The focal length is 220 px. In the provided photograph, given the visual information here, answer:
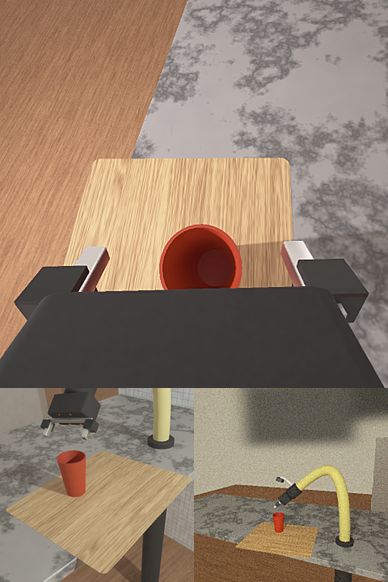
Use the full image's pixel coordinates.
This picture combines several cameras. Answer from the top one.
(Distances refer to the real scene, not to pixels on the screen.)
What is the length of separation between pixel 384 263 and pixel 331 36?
37.1 centimetres

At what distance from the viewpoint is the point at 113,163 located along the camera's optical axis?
368 mm

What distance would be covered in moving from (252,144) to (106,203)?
0.242 metres

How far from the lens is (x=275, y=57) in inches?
14.57

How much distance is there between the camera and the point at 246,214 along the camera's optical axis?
291 millimetres

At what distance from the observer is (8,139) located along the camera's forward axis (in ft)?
5.625

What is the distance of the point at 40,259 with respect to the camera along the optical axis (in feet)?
4.295

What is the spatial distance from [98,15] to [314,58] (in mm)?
2421

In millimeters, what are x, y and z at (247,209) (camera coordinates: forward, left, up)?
(293, -75, -21)

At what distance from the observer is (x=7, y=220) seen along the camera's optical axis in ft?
4.775

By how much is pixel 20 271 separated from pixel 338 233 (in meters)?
1.628

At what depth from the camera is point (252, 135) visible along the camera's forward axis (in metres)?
0.329

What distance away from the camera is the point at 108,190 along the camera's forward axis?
353 mm

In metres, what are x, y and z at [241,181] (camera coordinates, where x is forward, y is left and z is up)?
(0.308, -0.069, 0.018)

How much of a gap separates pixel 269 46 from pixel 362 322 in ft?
1.432

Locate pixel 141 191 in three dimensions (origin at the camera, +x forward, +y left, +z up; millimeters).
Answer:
(339, 79, 5)

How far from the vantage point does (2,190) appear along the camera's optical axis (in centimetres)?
155.5
